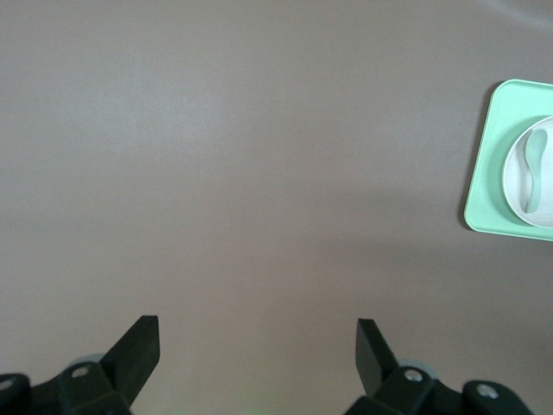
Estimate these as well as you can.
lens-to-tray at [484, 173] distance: 59.6 cm
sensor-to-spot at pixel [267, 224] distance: 60.7 cm
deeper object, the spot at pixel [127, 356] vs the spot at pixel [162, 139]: the spot at pixel [162, 139]
